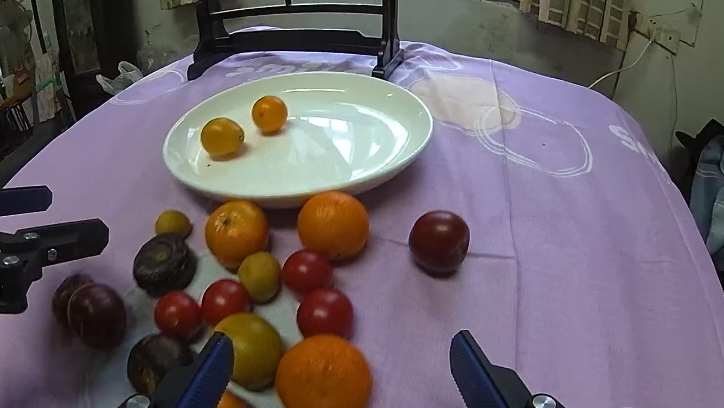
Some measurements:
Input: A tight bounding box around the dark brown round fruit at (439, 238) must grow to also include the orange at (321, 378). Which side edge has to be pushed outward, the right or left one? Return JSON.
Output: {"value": "left"}
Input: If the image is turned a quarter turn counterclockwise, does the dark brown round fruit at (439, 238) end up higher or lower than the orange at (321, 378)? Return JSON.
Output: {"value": "higher"}
